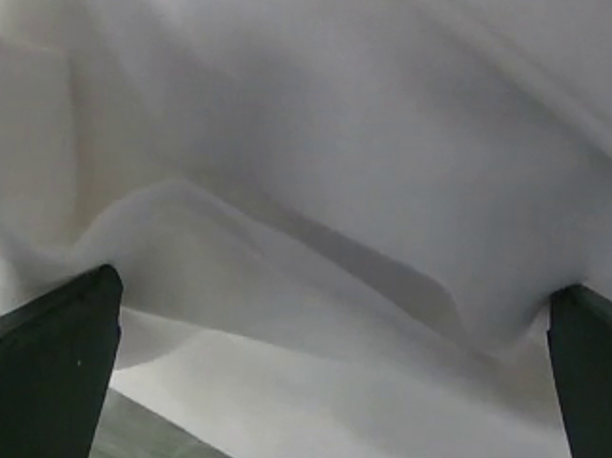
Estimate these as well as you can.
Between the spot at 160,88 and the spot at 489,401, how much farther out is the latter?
21 mm
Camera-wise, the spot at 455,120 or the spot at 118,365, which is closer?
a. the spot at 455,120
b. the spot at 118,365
a
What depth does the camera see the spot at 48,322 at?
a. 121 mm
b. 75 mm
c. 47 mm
a
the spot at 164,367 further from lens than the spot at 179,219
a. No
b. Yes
b
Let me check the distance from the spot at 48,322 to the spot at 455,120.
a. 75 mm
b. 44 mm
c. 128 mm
a
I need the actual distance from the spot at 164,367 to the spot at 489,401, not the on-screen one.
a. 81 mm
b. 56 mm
a
